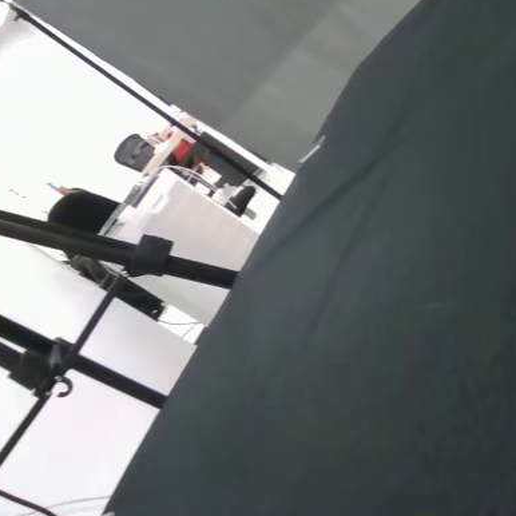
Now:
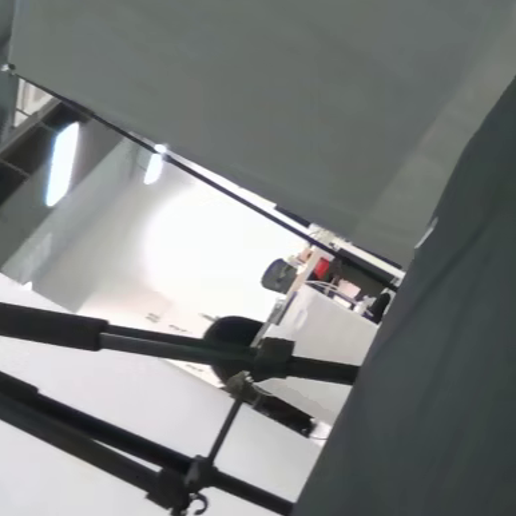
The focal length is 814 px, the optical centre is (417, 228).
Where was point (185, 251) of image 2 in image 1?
[30, 114]
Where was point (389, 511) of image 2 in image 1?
[274, 416]
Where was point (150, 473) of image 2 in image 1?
[14, 354]
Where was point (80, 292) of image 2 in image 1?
out of view
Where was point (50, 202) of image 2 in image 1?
out of view
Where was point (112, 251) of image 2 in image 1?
out of view
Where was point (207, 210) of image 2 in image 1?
[59, 72]
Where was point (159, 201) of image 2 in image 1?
[5, 55]
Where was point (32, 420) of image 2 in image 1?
out of view
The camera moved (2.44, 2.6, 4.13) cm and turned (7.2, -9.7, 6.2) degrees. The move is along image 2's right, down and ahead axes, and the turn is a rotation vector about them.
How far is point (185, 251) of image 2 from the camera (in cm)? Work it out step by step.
Same point in image 1: (30, 114)
Lens distortion: small
Corrected for the turn = (30, 114) rotated by (-7.2, 9.7, -6.2) degrees = (186, 253)
Shift in y = 253 - 251 = 2 px, too small to triangulate
Depth ≈ 719.8 cm
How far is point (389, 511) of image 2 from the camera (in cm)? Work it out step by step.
Same point in image 1: (274, 416)
Lens distortion: small
Corrected for the turn = (274, 416) rotated by (-7.2, 9.7, -6.2) degrees = (438, 532)
Shift in x = 438 - 389 = 49 px
Pixels from centre = 438 - 417 = 21 px
Depth = (focal length × move right - pixels from centre × move ahead) / shift = (814 × 2.44 - 21 × 4.13) / 49 = (1986.16 - 86.73) / 49 = 1899.43 / 49 = 38.8 cm
